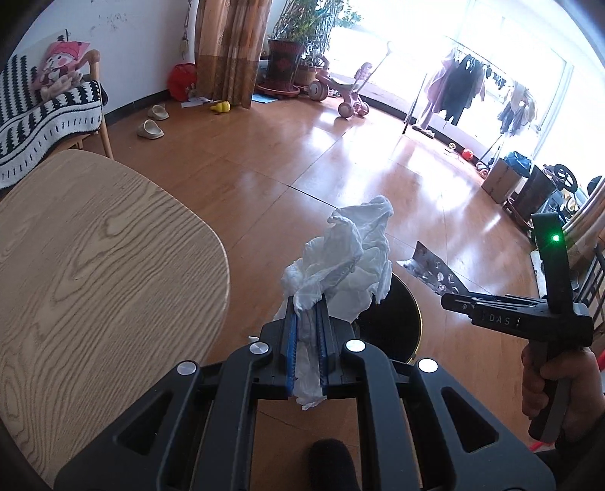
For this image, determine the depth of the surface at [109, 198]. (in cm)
19.5 cm

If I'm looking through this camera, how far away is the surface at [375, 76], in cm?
219.9 cm

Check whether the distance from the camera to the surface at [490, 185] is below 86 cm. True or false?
false

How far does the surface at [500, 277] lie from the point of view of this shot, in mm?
976 mm

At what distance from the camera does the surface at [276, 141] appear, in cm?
125.6 cm

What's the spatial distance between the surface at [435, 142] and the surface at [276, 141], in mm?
2092 mm

